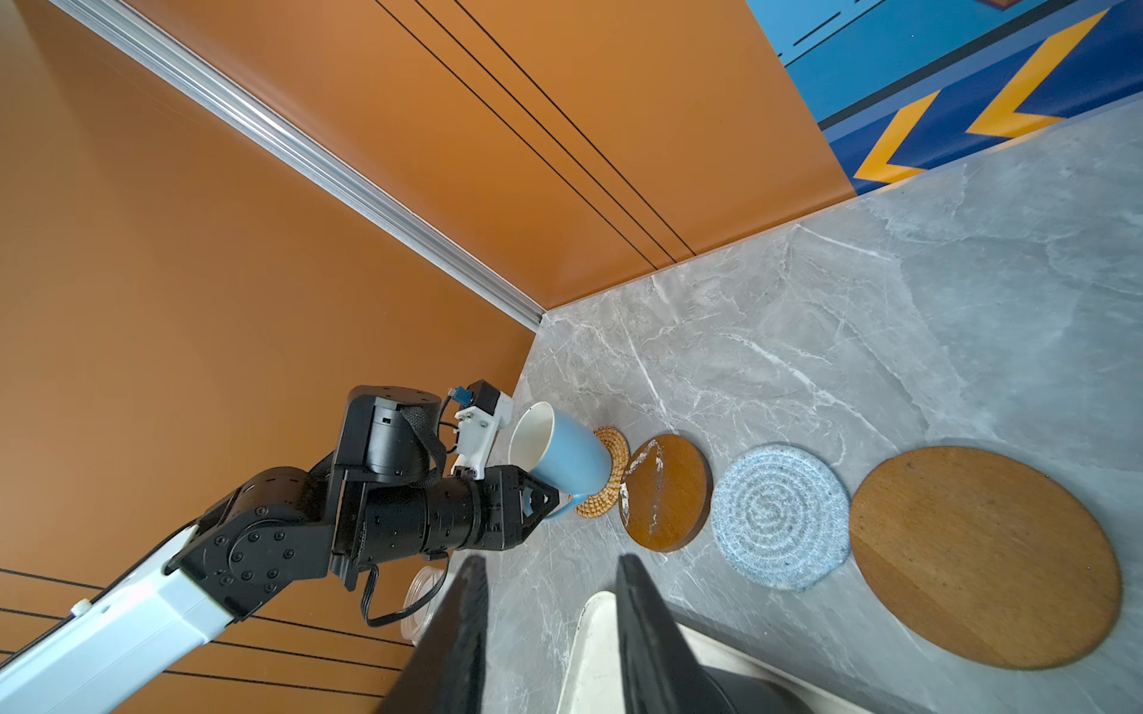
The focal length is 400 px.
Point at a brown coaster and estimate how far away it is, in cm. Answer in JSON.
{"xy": [600, 501], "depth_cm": 47.0}
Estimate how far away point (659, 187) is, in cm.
51.1
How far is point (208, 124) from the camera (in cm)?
62.5
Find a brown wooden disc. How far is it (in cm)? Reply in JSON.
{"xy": [986, 556], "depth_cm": 22.2}
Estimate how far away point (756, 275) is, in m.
0.456
